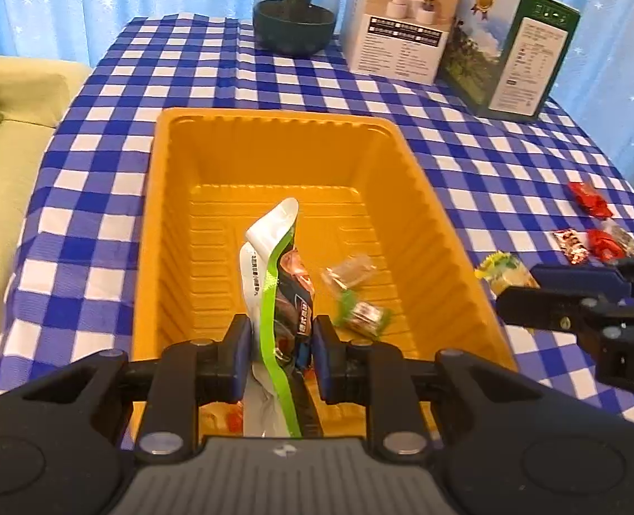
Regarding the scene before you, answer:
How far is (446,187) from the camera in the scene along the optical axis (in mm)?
427

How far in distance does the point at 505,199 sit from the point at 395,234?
0.189 metres

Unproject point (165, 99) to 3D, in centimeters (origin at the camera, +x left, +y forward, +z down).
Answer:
(17.3, 43.1, -18.0)

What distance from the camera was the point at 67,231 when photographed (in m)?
0.294

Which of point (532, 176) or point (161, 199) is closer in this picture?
point (161, 199)

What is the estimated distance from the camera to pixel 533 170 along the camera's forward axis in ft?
1.611

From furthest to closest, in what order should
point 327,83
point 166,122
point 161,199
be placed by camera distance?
1. point 327,83
2. point 166,122
3. point 161,199

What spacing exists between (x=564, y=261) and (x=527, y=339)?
130 millimetres

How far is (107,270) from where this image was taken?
285 millimetres

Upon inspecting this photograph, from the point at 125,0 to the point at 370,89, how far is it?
676 mm

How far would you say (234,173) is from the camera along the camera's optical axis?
359mm

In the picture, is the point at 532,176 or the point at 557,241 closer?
the point at 557,241

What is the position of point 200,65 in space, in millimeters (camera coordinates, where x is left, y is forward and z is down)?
(154, 501, -257)

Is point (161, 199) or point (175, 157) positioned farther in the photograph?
point (175, 157)

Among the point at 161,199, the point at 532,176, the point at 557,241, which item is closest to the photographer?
the point at 161,199

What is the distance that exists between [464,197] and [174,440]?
416 millimetres

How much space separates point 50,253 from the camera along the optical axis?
279 millimetres

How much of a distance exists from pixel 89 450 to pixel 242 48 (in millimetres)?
610

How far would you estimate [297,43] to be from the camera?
1.779 ft

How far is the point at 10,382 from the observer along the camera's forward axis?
0.211 metres

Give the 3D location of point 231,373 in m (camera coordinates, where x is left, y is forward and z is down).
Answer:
(0.020, 0.094, 0.028)

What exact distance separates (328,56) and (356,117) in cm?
27.9

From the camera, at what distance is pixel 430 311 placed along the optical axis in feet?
0.965
